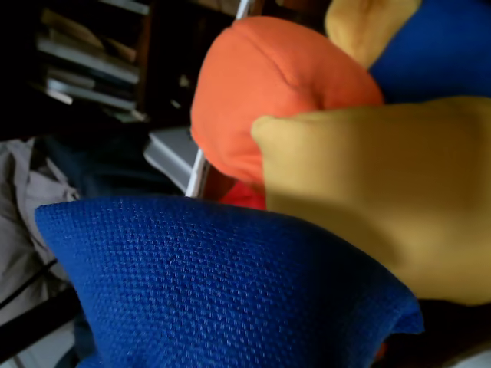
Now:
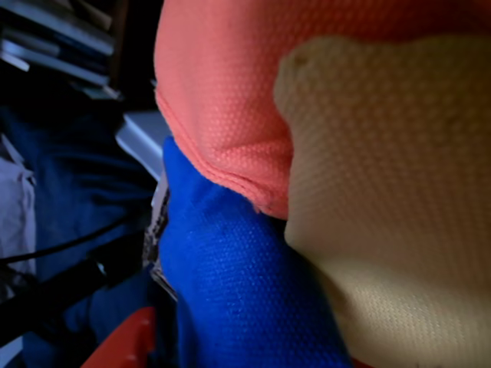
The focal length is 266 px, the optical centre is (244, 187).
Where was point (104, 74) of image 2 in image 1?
[132, 100]
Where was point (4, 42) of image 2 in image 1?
[50, 81]
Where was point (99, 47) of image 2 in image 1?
[126, 78]
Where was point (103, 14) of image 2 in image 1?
[128, 48]
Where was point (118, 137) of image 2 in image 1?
[146, 154]
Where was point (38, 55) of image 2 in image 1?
[78, 89]
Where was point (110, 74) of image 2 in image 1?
[137, 100]
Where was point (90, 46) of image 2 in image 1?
[119, 77]
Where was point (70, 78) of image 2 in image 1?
[105, 106]
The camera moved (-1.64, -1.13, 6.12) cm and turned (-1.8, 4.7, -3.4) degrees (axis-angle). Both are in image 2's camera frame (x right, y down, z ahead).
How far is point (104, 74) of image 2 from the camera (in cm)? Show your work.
In image 1: (132, 100)
Lens distortion: small
Corrected for the turn = (132, 100) rotated by (1.8, -4.7, 3.4) degrees = (110, 80)
Disparity in x = 110 - 104 = 6 px, too small to triangulate
Depth by eye ≈ 58.8 cm
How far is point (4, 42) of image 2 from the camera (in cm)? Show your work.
In image 1: (50, 81)
Lens distortion: too large to triangulate
Depth by eye ≈ 42.8 cm
